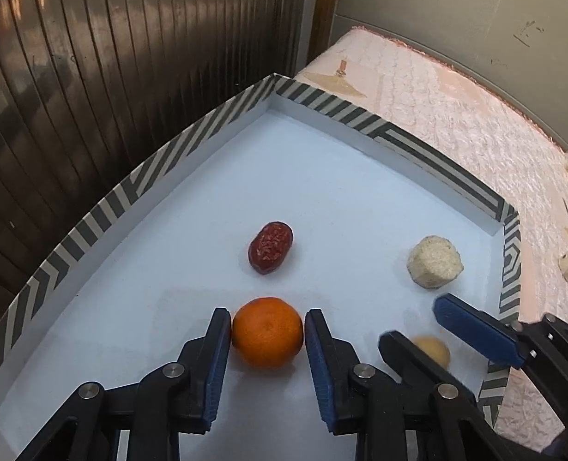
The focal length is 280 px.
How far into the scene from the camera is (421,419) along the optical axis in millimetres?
61

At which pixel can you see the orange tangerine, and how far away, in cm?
(268,338), 10.5 cm

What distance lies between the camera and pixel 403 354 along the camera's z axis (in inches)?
4.20

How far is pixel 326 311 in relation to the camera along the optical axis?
0.469ft

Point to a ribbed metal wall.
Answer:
(39,65)

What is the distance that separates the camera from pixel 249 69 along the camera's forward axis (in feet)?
1.503

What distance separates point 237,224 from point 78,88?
0.195 m

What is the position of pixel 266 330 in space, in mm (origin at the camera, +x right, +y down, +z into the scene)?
(-6, 39, 106)

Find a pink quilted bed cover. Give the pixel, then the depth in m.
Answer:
[478, 102], 0.363 m

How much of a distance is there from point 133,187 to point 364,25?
722 millimetres

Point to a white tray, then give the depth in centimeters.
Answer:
[182, 152], 16.2 centimeters

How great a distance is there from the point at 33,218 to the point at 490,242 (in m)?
0.393

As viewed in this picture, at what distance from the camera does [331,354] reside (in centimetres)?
8.8

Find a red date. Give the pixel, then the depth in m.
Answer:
(270, 247), 0.142 m

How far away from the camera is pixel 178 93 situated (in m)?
0.321

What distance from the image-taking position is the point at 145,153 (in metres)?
0.314

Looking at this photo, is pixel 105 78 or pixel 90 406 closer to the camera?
pixel 90 406

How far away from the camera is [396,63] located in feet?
1.221

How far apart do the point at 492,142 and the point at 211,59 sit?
401 millimetres

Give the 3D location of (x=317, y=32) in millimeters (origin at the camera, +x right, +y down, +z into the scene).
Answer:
(88, -485, 571)

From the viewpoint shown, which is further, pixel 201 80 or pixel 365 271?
pixel 201 80

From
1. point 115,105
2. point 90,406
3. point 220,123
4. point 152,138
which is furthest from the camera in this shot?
point 152,138
